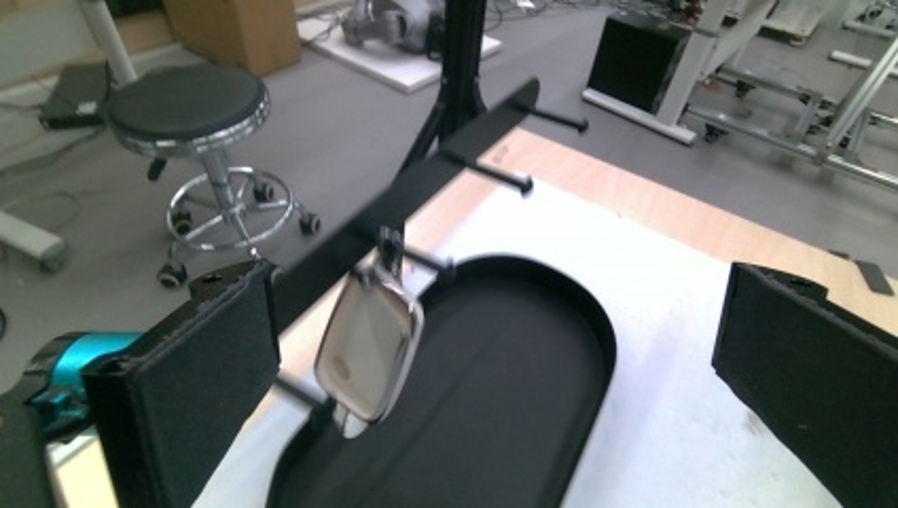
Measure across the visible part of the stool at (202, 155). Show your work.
Real size: about 45.1 cm
Endpoints: (171, 69), (236, 246)
Size in pixels = sqrt((236 - 171)^2 + (246 - 69)^2) = 189 px
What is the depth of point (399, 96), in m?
1.930
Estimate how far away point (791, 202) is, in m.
1.584
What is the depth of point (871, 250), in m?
1.435
